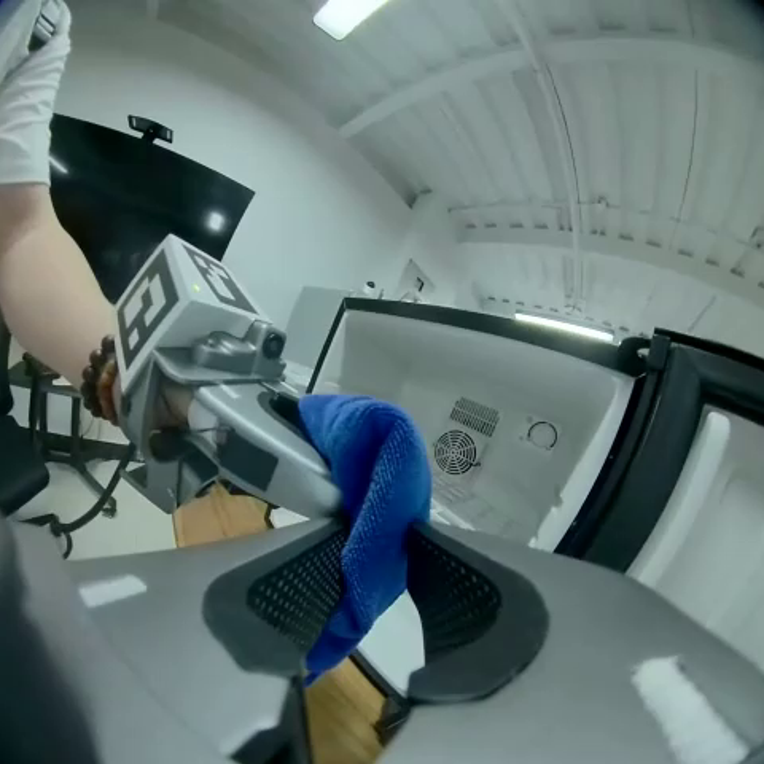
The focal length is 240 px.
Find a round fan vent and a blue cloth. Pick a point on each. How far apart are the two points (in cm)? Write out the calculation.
Round fan vent: at (456, 451), depth ≈ 42.0 cm
Blue cloth: at (387, 468), depth ≈ 9.3 cm
Difference in the image plane ≈ 14.7 cm
Depth difference = 42.0 − 9.3 = 32.7 cm
Straight-line distance = √(difference in the image plane² + depth difference²) = √(14.7² + 32.7²) = 35.9 cm
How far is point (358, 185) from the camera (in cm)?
152.7
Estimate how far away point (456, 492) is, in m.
0.371
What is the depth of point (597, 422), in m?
0.165
